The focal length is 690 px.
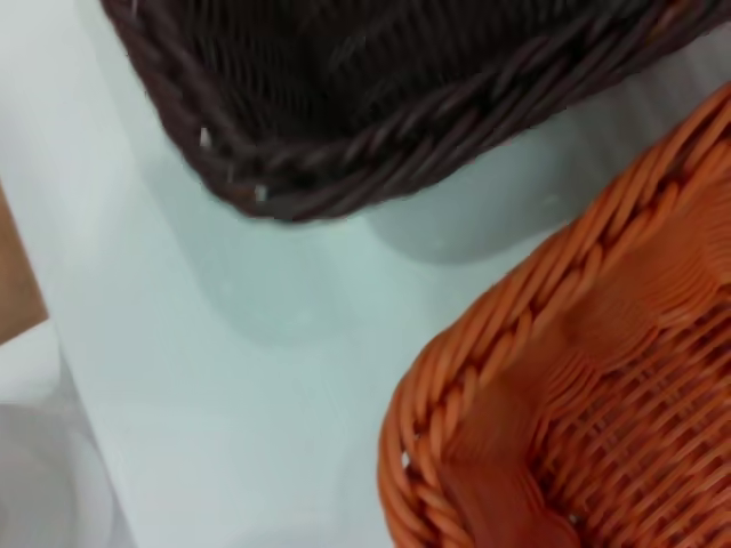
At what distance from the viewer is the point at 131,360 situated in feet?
0.834

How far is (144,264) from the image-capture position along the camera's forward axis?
258mm

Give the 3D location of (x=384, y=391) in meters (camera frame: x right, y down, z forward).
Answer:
(0.004, 0.040, 0.239)

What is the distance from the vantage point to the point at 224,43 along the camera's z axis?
186 mm

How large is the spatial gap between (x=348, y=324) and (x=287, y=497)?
0.206 ft

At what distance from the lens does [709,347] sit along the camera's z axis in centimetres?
20.3

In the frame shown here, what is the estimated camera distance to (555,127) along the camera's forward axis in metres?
0.239

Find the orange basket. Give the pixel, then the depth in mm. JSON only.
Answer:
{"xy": [571, 399], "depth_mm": 205}

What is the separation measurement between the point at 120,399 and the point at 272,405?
57mm

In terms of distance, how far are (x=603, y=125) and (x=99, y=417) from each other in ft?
0.675

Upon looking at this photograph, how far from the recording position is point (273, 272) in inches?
9.87

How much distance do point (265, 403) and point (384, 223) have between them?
0.077 metres

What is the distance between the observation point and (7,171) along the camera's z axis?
0.892ft

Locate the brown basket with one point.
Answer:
(376, 114)

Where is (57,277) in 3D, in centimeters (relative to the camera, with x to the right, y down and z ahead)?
(-11.9, 0.1, 26.3)

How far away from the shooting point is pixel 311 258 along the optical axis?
24.9 centimetres
